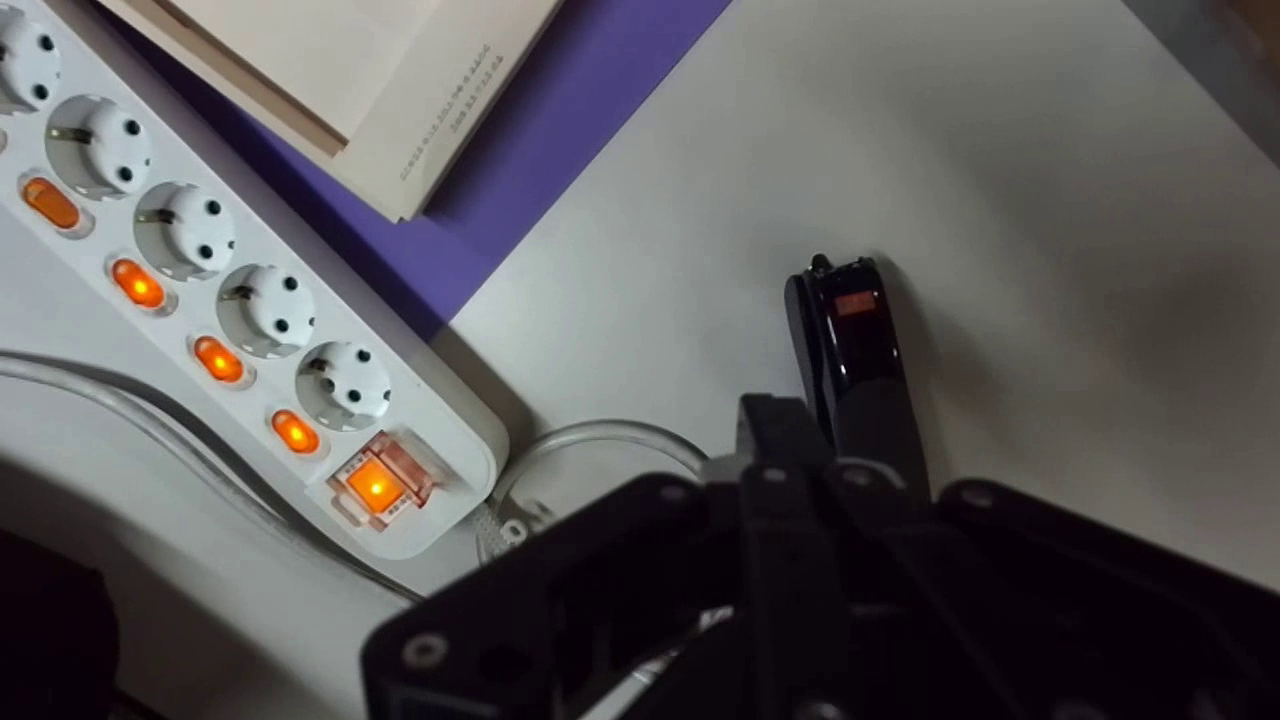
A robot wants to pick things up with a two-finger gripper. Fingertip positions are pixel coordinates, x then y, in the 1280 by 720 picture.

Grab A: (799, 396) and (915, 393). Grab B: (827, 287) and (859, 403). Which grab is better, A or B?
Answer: A

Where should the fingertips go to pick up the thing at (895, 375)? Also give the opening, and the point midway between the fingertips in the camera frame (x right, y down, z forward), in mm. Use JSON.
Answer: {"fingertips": [[782, 375], [910, 340]], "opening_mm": 57, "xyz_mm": [88, -2, 318]}

